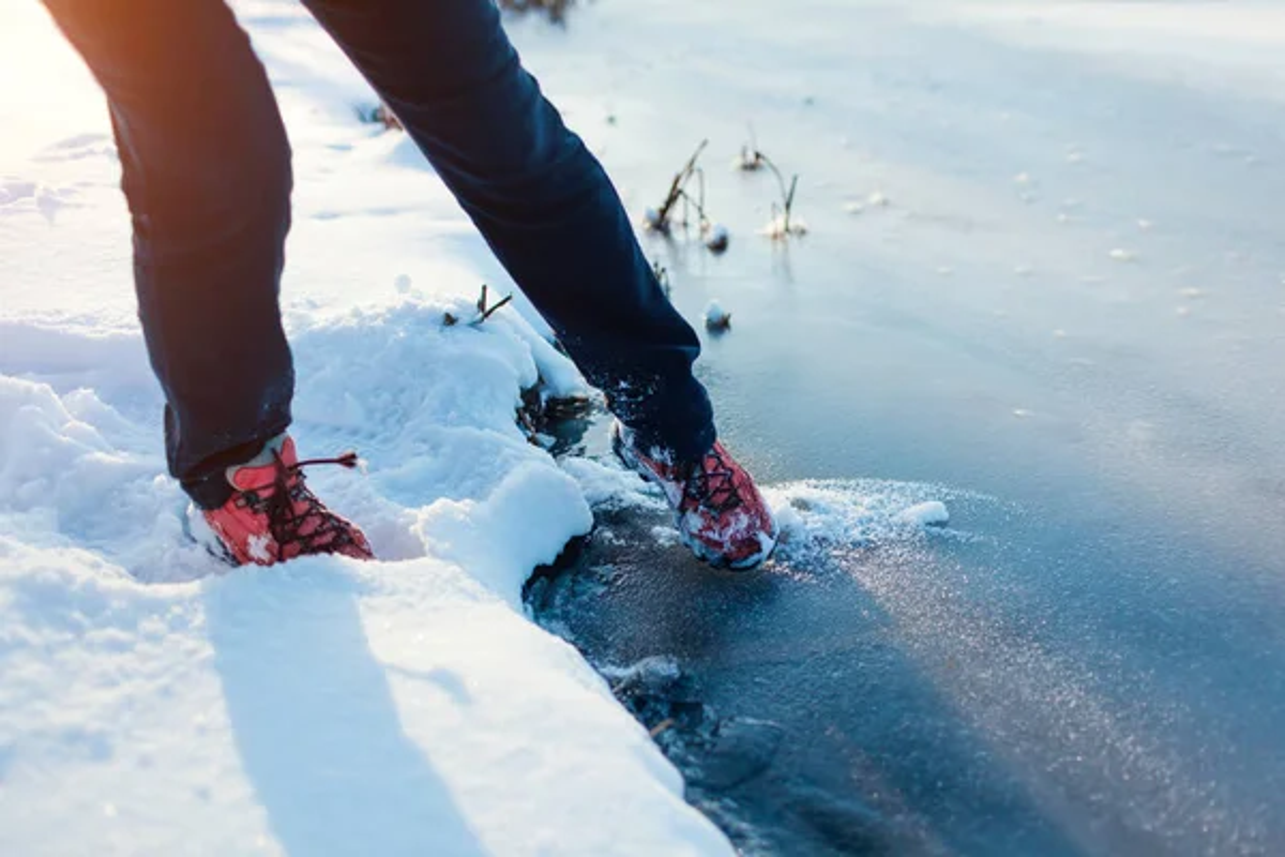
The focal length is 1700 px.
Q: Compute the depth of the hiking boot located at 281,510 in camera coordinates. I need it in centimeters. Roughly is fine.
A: 252 centimeters.
